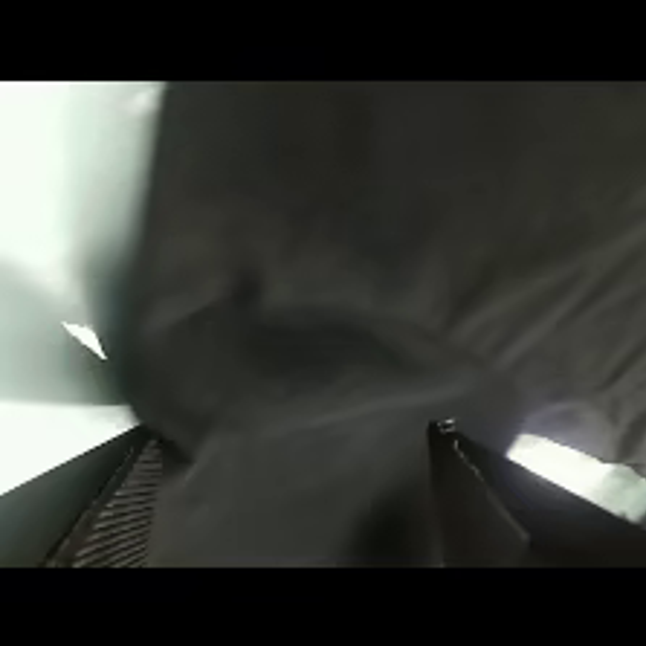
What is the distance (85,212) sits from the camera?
0.126m

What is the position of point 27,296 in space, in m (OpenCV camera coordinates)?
(-0.055, -0.005, 0.129)

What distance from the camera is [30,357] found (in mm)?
137

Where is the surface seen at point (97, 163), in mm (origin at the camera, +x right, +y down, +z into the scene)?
(-40, -28, 121)

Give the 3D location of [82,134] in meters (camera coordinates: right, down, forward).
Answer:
(-0.040, -0.032, 0.116)

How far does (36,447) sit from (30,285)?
0.045 metres

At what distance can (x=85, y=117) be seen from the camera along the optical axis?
115 millimetres

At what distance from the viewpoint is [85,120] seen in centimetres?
11.5

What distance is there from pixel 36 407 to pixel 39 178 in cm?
5.3

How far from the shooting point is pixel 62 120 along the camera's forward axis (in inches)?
4.42

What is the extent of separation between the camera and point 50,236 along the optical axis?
12.4 centimetres

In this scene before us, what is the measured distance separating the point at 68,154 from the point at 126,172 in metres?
0.012

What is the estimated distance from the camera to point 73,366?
0.479 feet

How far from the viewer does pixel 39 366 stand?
0.140 metres

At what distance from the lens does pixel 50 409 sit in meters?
0.149

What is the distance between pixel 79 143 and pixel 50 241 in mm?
19
